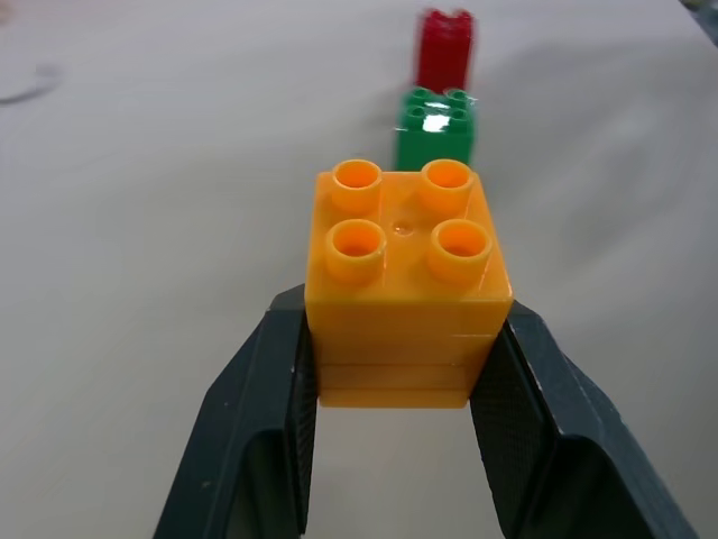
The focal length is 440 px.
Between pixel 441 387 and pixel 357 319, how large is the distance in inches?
0.98

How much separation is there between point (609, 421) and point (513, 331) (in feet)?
0.063

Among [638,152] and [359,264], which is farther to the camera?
[638,152]

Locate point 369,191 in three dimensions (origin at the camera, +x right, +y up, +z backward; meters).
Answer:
(0.002, 0.014, -0.080)

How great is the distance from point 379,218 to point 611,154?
199 millimetres

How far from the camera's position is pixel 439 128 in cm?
19.5

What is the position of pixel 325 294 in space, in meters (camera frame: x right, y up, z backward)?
(-0.005, -0.004, -0.070)

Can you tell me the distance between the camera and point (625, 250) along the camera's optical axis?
0.596 ft

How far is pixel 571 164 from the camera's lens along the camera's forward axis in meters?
0.223

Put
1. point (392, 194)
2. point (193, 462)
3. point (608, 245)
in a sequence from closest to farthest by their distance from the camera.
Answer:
point (193, 462) < point (392, 194) < point (608, 245)

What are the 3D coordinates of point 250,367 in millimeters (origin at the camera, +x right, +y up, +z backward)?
(-16, -15, -66)

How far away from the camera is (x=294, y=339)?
0.071 metres

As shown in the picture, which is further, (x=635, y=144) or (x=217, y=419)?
(x=635, y=144)

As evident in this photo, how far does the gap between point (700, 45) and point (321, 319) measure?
37.6 centimetres

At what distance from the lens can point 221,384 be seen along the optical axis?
6.5cm

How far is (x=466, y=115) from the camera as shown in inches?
7.65

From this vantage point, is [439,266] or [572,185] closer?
[439,266]

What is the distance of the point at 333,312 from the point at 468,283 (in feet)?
0.072

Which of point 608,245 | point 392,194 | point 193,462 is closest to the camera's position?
point 193,462

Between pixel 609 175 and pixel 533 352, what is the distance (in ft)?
0.608

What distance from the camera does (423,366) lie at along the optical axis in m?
0.080

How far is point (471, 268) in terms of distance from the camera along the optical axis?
0.068m

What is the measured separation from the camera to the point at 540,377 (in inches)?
2.53
